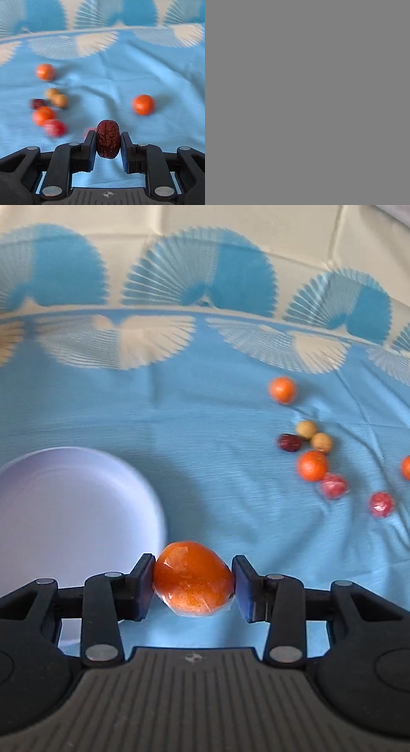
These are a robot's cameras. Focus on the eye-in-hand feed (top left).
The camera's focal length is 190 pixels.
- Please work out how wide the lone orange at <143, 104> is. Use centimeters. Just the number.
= 3.9
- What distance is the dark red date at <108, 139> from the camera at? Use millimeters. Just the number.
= 126
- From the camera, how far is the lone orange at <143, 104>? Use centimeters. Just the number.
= 31.8
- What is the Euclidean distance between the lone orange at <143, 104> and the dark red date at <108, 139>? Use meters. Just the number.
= 0.201
